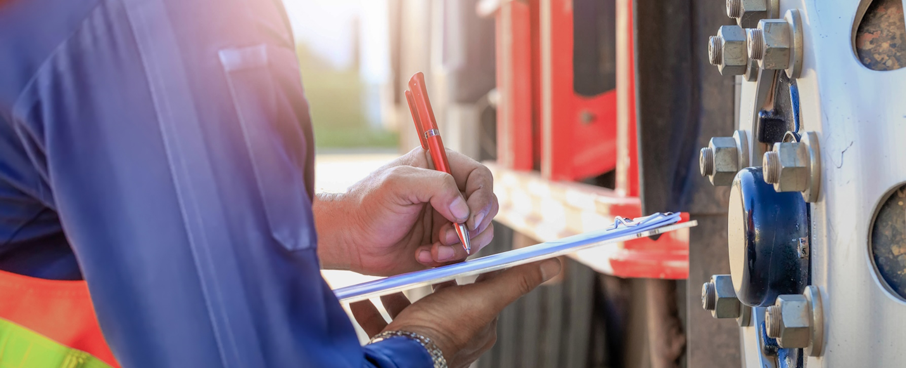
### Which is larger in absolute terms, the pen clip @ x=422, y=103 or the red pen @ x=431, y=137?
The red pen.

